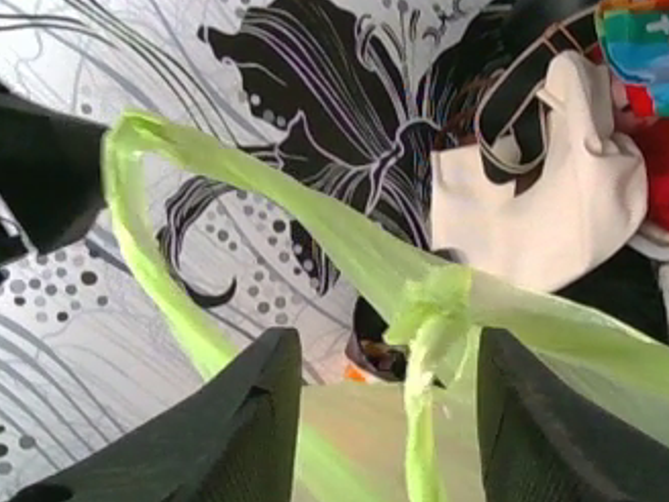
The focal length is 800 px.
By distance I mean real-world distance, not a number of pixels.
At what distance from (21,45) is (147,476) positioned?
2.398 ft

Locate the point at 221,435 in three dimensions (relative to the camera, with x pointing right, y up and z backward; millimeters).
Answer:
(-13, -22, -96)

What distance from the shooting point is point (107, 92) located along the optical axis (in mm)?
777

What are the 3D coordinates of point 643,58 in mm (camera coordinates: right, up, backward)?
(297, 185, -741)

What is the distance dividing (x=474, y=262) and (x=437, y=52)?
25.5 centimetres

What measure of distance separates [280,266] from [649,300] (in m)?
0.403

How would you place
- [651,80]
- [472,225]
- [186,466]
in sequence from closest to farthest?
[186,466] < [651,80] < [472,225]

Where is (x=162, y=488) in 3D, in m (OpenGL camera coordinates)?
(-0.017, -0.023, -0.078)

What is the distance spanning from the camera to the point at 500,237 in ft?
2.853

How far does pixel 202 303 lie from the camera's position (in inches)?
34.81

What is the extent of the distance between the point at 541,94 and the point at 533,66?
1.26 inches

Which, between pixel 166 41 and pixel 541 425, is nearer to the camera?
pixel 541 425

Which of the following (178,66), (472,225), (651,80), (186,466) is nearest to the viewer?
(186,466)

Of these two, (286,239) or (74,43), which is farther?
(286,239)

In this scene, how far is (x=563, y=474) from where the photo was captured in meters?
0.079

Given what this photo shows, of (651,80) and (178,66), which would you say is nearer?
(651,80)

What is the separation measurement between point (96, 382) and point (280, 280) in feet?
0.742

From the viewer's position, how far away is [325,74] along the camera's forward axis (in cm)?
87.7

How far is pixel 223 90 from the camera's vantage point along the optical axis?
83.0 centimetres

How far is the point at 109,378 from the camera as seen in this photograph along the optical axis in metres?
0.858

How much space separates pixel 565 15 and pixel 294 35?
0.934 ft

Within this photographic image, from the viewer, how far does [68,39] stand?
2.453 feet

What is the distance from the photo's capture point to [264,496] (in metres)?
0.118
